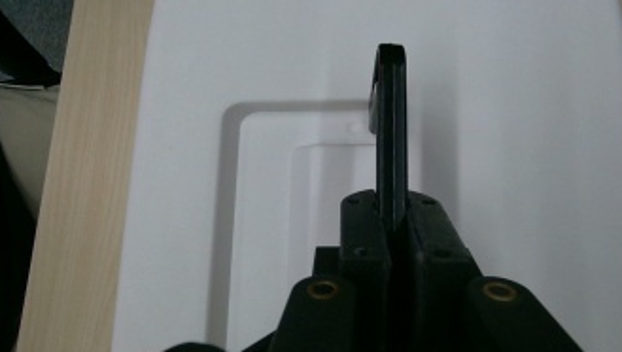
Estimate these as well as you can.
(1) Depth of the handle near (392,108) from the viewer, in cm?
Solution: 9.2 centimetres
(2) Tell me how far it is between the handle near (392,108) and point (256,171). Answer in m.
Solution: 0.061 metres
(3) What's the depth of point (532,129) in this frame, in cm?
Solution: 11.8 centimetres
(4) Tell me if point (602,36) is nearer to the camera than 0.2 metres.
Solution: yes
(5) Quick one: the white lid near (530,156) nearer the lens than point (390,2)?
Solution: yes
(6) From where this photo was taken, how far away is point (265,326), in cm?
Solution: 12.4 centimetres
